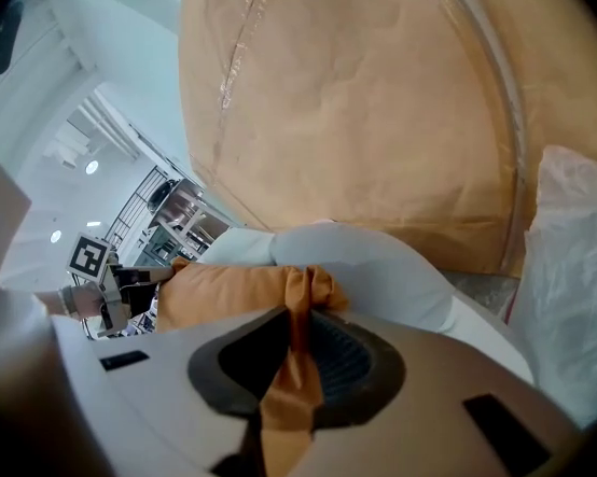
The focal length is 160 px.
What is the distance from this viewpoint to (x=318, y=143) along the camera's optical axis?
0.331 m

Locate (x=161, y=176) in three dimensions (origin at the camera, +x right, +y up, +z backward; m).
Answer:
(-5.104, 2.247, -4.734)

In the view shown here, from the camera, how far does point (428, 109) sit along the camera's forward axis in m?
0.151

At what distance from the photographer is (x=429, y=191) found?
0.260 metres

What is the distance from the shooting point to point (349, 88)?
19.1 cm

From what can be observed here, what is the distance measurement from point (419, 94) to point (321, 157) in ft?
0.813

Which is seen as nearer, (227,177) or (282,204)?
(282,204)

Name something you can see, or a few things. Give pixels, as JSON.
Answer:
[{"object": "pale plastic bag", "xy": [585, 279]}]

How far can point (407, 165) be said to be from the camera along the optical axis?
0.816ft

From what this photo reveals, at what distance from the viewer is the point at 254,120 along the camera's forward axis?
361 mm

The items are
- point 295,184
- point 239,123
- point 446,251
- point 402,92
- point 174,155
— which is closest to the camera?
point 402,92

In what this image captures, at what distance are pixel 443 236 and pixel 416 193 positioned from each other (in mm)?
145

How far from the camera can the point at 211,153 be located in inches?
26.66

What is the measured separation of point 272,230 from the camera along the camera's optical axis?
3.899 ft

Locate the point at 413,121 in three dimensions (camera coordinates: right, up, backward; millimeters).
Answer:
(173, 173, -180)

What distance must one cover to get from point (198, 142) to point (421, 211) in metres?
0.937

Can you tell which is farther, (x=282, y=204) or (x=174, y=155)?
(x=174, y=155)

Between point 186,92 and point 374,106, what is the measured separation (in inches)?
23.30
